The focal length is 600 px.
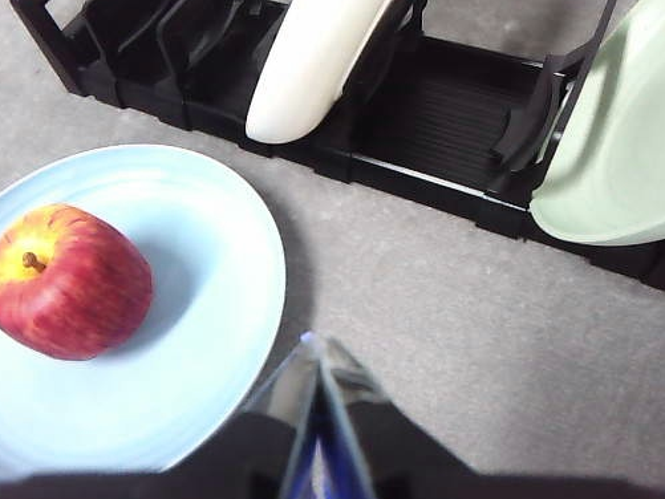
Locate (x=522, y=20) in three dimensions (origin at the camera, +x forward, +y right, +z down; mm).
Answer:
(407, 128, -155)

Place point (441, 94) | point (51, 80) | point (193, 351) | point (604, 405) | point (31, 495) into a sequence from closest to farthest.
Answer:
point (31, 495) < point (604, 405) < point (193, 351) < point (441, 94) < point (51, 80)

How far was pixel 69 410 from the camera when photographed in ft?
0.968

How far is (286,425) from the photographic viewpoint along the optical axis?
0.092 metres

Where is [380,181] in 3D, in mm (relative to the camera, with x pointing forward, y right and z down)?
(342, 27, -39)

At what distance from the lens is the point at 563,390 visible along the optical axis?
0.280 metres

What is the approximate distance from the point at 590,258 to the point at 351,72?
6.05 inches

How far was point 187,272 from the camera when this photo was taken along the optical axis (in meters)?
0.329

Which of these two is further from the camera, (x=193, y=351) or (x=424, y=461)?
(x=193, y=351)

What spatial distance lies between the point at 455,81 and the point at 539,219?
0.438 feet

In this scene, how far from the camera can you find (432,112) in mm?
370

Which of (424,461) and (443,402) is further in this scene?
(443,402)

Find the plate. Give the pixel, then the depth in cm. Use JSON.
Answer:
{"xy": [175, 376], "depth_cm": 29.8}

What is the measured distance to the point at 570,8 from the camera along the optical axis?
40.8 cm

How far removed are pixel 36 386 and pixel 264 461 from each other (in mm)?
267

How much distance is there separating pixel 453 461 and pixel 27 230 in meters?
0.246

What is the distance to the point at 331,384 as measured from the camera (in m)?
0.107

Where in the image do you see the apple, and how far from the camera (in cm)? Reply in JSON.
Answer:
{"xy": [67, 282], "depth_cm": 25.9}

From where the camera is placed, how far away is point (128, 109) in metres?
0.405
